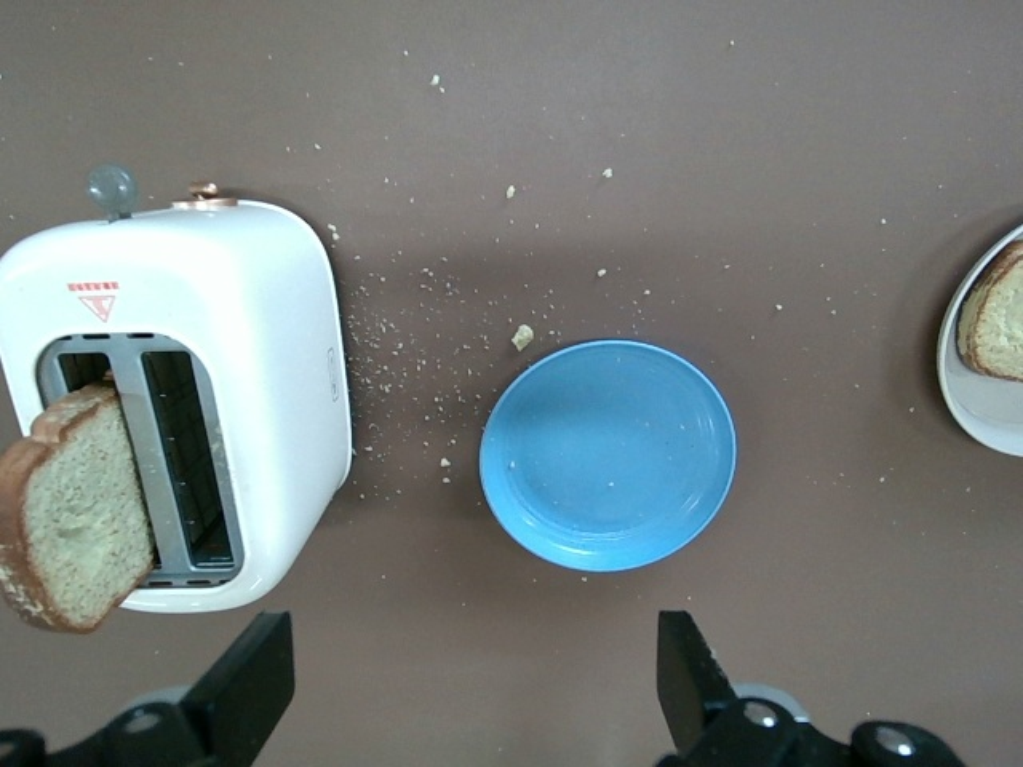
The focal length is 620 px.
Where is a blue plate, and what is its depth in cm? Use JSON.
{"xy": [609, 448], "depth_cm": 49.2}
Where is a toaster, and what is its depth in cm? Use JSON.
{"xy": [200, 302], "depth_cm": 29.7}
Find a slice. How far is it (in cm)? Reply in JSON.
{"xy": [75, 536], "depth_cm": 29.3}
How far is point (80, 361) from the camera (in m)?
0.316
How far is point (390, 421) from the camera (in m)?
0.489
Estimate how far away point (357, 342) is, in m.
0.467
